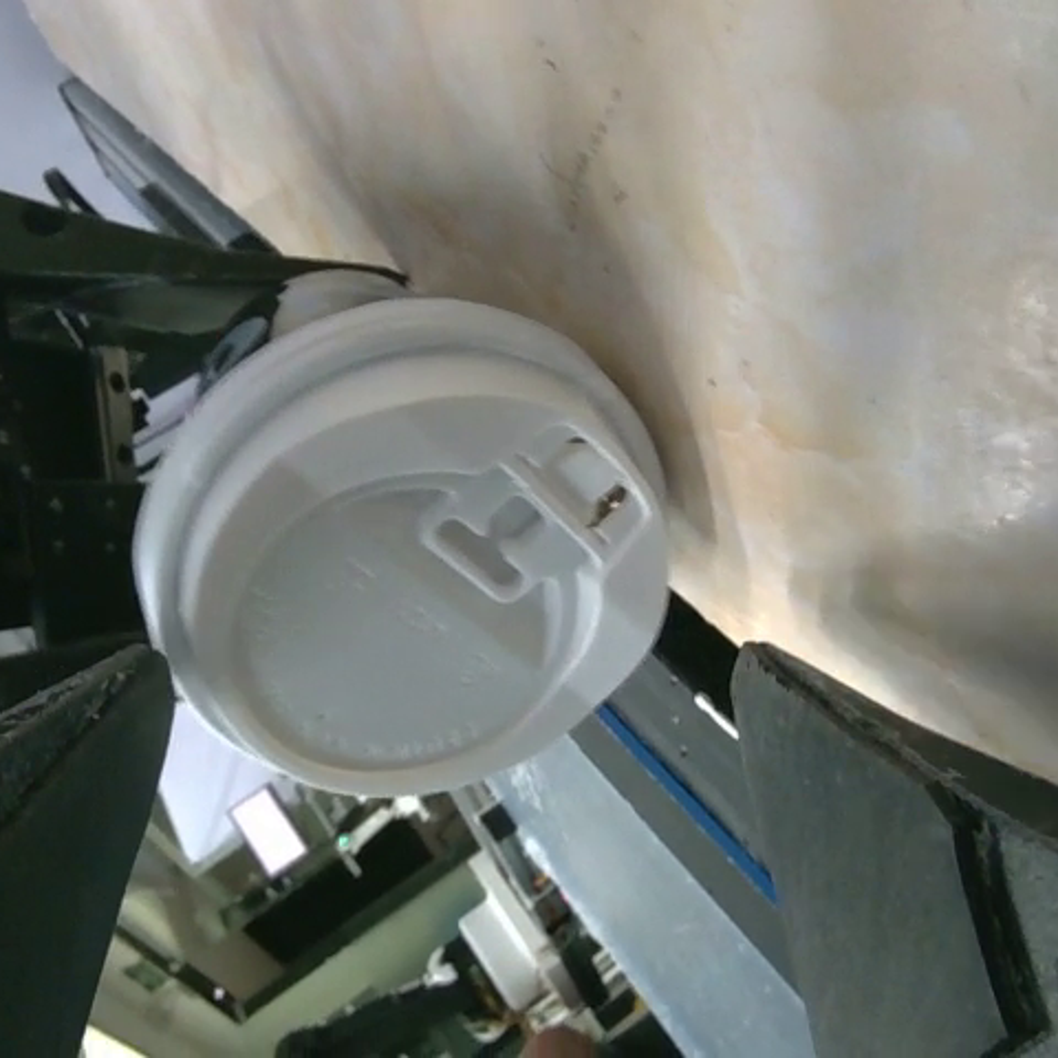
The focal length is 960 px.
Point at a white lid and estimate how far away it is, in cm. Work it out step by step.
Location: (402, 571)
Edge pixels: (190, 705), (616, 391)
Span in the image = sqrt((616 - 190)^2 + (705 - 391)^2) = 529 px
Physical span ≈ 8.5 cm
Depth = focal length * physical span / span in the image = 960 * 8.5 / 529 = 15.4 cm
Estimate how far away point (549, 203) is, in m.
0.149
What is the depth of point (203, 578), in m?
0.141
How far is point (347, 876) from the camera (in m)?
4.560
